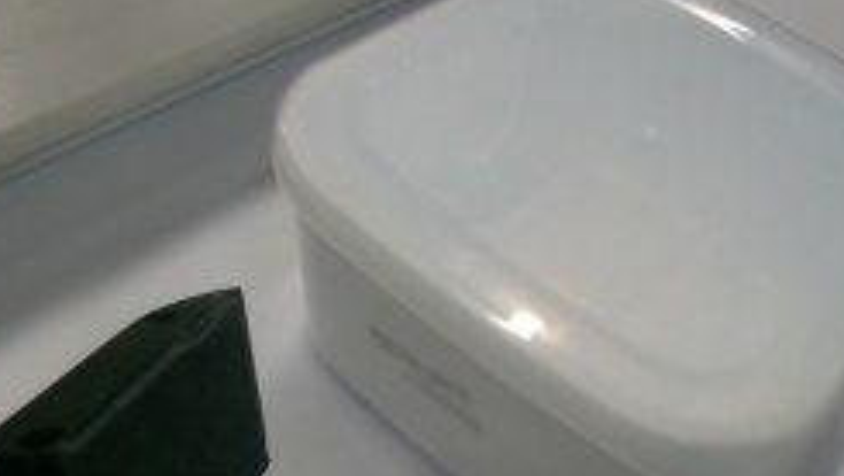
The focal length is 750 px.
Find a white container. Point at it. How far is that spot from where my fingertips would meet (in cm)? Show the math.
Where the fingertips would meet: pixel (583, 362), depth: about 11.2 cm
White container: pixel (697, 270), depth: about 13.4 cm
Forward = object depth - fingertip depth = 13.4 - 11.2 = 2.2 cm
Right of the fingertips: about 2.2 cm
Down from the fingertips: about -1.6 cm
Distance = sqrt(forward^2 + right^2 + down^2) = sqrt(2.2^2 + 2.2^2 + (-1.6)^2) = 3.5 cm
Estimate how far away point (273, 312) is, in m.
0.187
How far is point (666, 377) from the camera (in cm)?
11.5
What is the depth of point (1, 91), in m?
0.192
